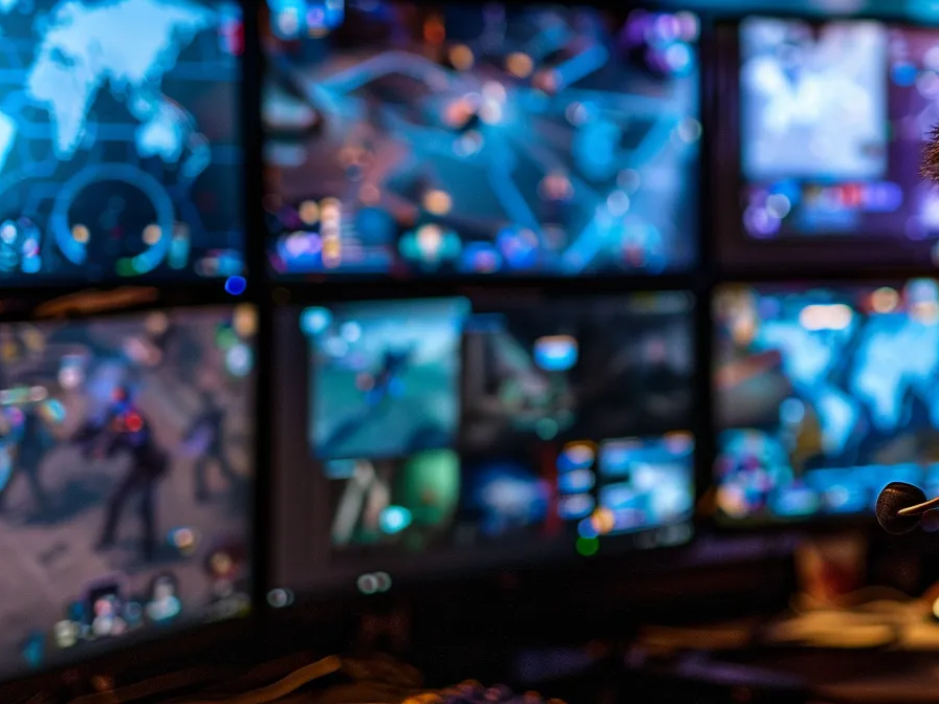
the boom microphone seen at (916,502) z-depth ... 1.2 metres
the computer monitor seen at (479,434) range from camera ... 1.9 metres
distance from camera to the point at (778,376) ... 2.1 metres
estimated depth of the point at (160,286) ... 1.6 metres
est. distance the point at (778,376) to the point at (472,200) ... 0.4 metres
depth reading for the point at (652,534) ... 2.0 metres
straight-line distance the point at (160,286) to the boom microphone seen at (916,502) ... 0.7 metres
the point at (472,200) range from camera ... 1.9 metres
